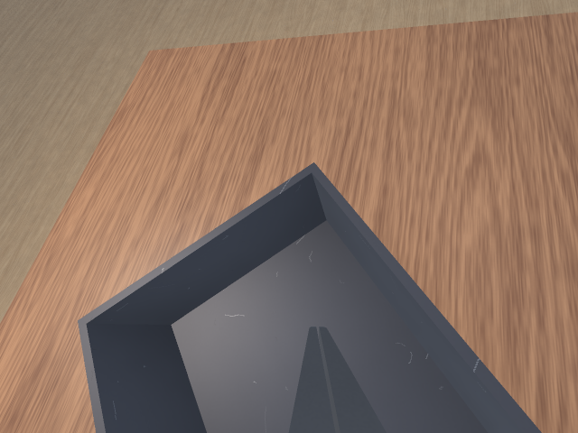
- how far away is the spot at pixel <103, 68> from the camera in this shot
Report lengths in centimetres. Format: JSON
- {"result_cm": 165.1}
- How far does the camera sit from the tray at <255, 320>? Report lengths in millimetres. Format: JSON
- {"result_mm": 125}
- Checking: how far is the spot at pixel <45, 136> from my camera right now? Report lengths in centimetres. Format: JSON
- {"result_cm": 151.9}
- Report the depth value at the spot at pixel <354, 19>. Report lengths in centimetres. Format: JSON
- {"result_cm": 126.6}
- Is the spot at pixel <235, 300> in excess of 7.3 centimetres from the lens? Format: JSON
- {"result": true}
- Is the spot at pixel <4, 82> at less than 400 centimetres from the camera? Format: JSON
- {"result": true}
